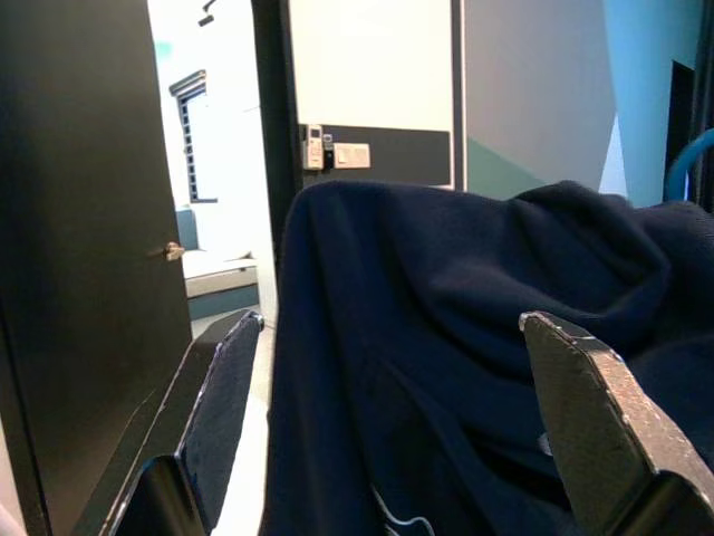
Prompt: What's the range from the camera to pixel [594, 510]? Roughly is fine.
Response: Depth: 8 centimetres.

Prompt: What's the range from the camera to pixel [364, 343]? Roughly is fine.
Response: Depth: 20 centimetres.

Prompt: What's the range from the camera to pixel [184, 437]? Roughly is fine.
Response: Depth: 7 centimetres.

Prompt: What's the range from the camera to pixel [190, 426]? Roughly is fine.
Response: Depth: 7 centimetres.

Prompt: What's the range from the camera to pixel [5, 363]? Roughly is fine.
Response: Depth: 88 centimetres.

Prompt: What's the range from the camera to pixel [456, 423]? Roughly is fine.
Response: Depth: 18 centimetres.

